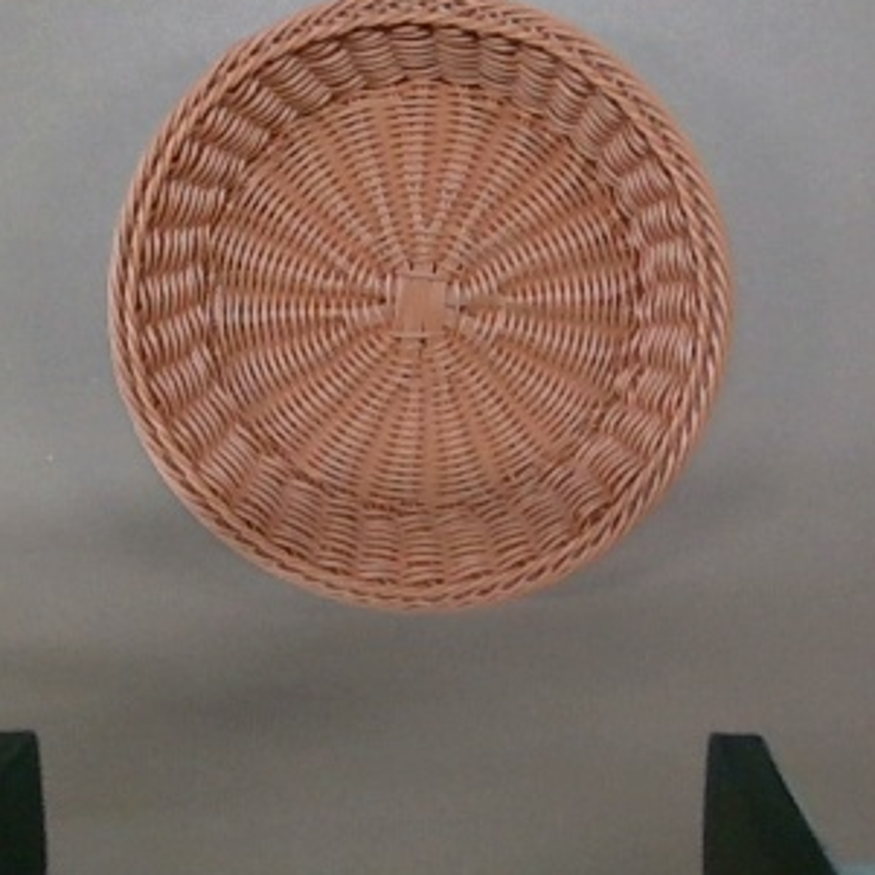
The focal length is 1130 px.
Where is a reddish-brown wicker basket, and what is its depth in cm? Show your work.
Position in the image: (422, 265)
Edge pixels: (282, 574), (559, 21)
Apparent size = sqrt((559 - 282)**2 + (574 - 21)**2) = 618 px
True size ~ 29.3 cm
Distance from the camera = focal length * true size / apparent size = 1130 * 29.3 / 618 = 53.6 cm
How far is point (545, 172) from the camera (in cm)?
56.7
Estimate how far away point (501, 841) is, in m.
0.631
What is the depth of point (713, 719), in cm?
62.4
